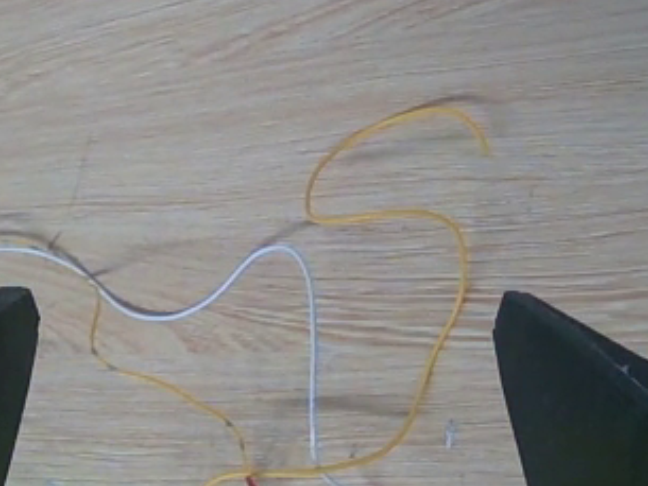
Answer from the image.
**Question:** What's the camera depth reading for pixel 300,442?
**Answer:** 31.1 cm

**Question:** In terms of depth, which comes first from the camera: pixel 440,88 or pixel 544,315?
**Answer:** pixel 544,315

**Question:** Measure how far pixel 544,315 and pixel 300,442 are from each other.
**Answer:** 19.6 cm

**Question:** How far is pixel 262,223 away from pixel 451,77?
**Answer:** 9.2 cm

